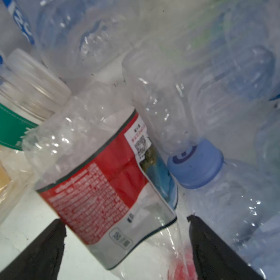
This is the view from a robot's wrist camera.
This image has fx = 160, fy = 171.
Q1. Compare point [189, 252] with point [86, 211]: which one is closer to the camera? Reply in plain English.
A1. Should be point [86, 211].

Q2. From this vantage point, how far off is the red-labelled bottle at [98, 189]? Reply in plain English.
A2. Approximately 0.077 metres.

Q3. Check which of point [85, 66] and point [279, 27] is farther from the camera. Reply in plain English.
A3. Looks like point [85, 66].

Q4. In terms of distance to the camera, which is greater: point [209, 231] or point [129, 32]? Reply in plain English.
A4. It's point [129, 32].

Q5. How far off is point [181, 210] from whoever took this picture? Reply in plain English.
A5. About 0.150 metres from the camera.

